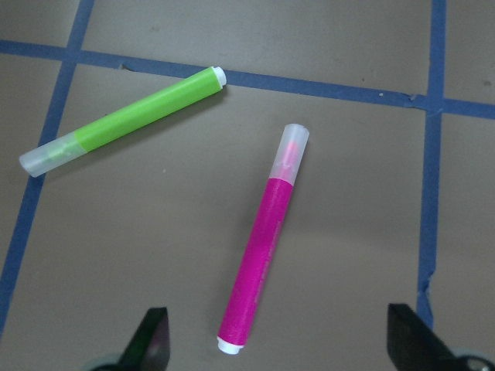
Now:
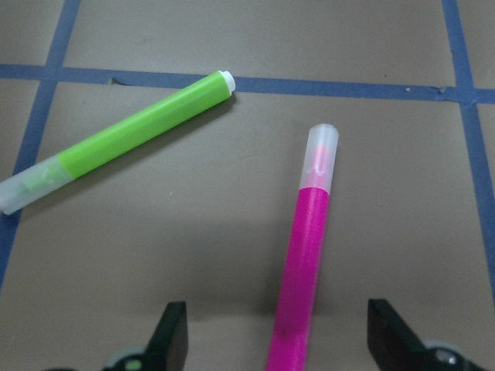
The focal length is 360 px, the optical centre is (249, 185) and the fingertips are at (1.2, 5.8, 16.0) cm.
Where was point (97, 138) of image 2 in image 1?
[106, 121]
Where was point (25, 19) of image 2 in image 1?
[50, 2]
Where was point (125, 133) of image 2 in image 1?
[129, 118]
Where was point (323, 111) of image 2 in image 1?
[301, 109]
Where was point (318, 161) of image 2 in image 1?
[286, 156]
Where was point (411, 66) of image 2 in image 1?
[388, 72]
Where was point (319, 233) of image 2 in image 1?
[278, 218]
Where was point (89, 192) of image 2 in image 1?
[99, 164]
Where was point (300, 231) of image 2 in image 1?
[263, 215]
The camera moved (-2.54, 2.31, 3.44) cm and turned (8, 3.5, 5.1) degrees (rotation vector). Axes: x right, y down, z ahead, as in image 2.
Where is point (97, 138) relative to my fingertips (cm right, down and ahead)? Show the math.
Match in image 1: (106, 121)
Lens distortion: small
With the camera's turn undone = (106, 121) rotated by (-8, -3.5, -5.1) degrees = (79, 185)
Shift in y = 185 − 138 = 47 px
Pixels from centre = 185 − 185 = 0 px
Depth = (focal length × move down − pixels from centre × move ahead) / shift = (360 × 2.31 − 0 × 3.44) / 47 = (831.6 − 0) / 47 = 831.6 / 47 = 17.7 cm
Right of the camera = (x − centre x) × depth / focal length = (97 − 249) × 17.7 / 360 = -7.5 cm
Down from the camera = (y − centre y) × depth / focal length = (138 − 185) × 17.7 / 360 = -2.3 cm
From the fingertips = (right, down, depth) − fingertips = (-7.5, -2.3, 17.7) − (1.2, 5.8, 16.0) = (-8.7, -8.1, 1.7) cm
Between the fingers? no
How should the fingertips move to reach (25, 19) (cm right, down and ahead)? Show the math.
Match in image 1: (50, 2)
Lens distortion: small
With the camera's turn undone = (50, 2) rotated by (-8, -3.5, -5.1) degrees = (19, 75)
Shift in y = 75 − 19 = 56 px
Pixels from centre = 75 − 185 = -110 px
Depth = (focal length × move down − pixels from centre × move ahead) / shift = (360 × 2.31 − (-110) × 3.44) / 56 = (831.6 − (-378.4)) / 56 = 1210 / 56 = 21.6 cm
Right of the camera = (x − centre x) × depth / focal length = (25 − 249) × 21.6 / 360 = -13.4 cm
Down from the camera = (y − centre y) × depth / focal length = (19 − 185) × 21.6 / 360 = -10.0 cm
From the fingertips = (right, down, depth) − fingertips = (-13.4, -10.0, 21.6) − (1.2, 5.8, 16.0) = (-14.6, -15.8, 5.6) cm
Between the fingers? no
